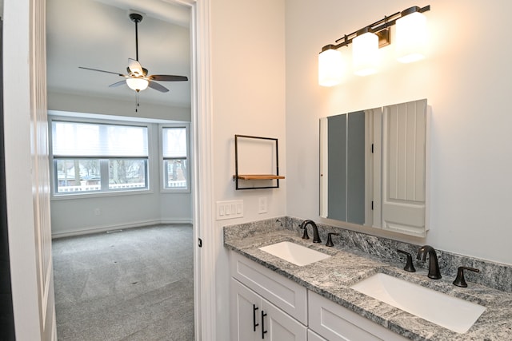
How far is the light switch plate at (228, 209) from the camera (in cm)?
167.7
